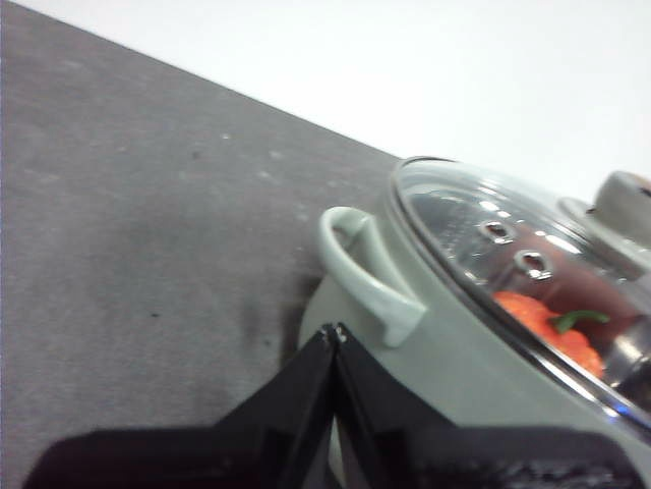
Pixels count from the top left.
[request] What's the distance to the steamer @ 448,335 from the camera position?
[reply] roughly 18.8 centimetres
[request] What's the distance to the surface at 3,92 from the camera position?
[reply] roughly 43.0 centimetres
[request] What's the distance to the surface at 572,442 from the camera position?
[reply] roughly 5.5 centimetres
